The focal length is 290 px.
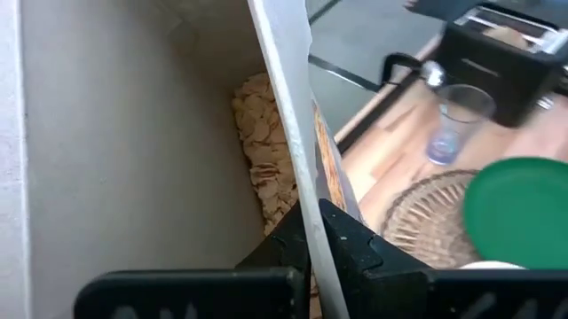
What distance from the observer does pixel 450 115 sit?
0.495 meters

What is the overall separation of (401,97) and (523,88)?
230 mm

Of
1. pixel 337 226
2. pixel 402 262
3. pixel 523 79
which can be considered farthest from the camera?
pixel 523 79

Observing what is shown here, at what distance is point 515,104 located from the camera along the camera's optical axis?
0.558 m

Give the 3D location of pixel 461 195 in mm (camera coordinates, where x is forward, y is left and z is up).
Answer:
(531, -325, -61)

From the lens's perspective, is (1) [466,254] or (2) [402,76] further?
(2) [402,76]

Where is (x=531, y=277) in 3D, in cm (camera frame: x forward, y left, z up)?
(3.5, -3.0, -1.4)

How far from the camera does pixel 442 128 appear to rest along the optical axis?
513 millimetres

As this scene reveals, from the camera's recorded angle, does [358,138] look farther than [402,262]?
Yes

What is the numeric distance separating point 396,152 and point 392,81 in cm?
21.1

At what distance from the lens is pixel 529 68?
0.498 m

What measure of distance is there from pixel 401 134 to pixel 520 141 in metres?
0.227

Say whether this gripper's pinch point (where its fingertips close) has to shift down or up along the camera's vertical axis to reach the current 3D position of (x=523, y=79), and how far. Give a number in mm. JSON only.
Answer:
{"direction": "up", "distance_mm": 171}

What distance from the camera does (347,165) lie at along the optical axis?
2.020 ft

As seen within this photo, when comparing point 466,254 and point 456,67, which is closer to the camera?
point 466,254

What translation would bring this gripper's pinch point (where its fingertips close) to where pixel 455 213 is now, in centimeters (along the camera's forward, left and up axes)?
(40.6, -29.4, -7.4)

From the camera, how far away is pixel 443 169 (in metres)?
0.570

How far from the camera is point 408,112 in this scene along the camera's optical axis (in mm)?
663

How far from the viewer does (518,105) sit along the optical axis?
554 mm

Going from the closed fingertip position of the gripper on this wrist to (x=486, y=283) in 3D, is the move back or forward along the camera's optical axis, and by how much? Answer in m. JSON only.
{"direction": "back", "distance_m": 0.075}

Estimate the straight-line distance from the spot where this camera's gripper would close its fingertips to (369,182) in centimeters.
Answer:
50.1

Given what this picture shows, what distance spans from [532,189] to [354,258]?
0.609 metres

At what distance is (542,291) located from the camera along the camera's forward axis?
1.39 inches

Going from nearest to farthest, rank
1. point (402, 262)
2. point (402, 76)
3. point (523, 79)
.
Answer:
point (402, 262) → point (523, 79) → point (402, 76)

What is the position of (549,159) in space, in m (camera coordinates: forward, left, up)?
(0.498, -0.460, 0.006)

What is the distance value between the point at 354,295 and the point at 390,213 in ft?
1.668

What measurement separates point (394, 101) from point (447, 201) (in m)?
0.272
